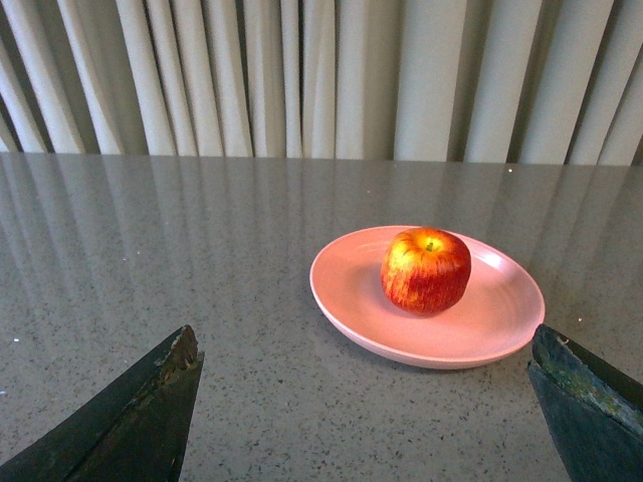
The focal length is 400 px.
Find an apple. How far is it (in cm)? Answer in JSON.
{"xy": [426, 271], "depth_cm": 30.3}
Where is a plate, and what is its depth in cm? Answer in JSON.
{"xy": [342, 287], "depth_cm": 37.0}
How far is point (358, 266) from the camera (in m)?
0.400
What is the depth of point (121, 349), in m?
0.303
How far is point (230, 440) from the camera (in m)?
0.238
